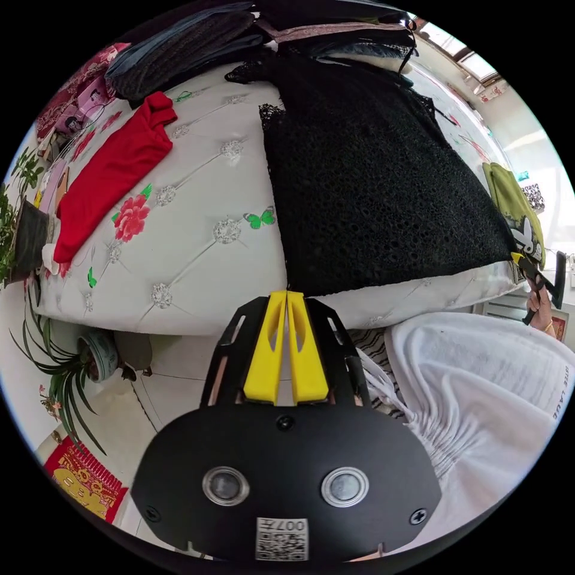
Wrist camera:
Out of pixel (220, 211) and pixel (167, 393), closest to the camera is pixel (220, 211).
The estimated depth of pixel (233, 212) from the camera is 201 millimetres.
The actual distance between pixel (421, 176) and pixel (220, 211) is close to 317 millimetres.
Measured from the camera, pixel (421, 176) is 183 millimetres away.
The camera is separated from pixel (227, 183) by 198 millimetres.
The estimated depth of pixel (246, 270) from the camera is 203 millimetres.
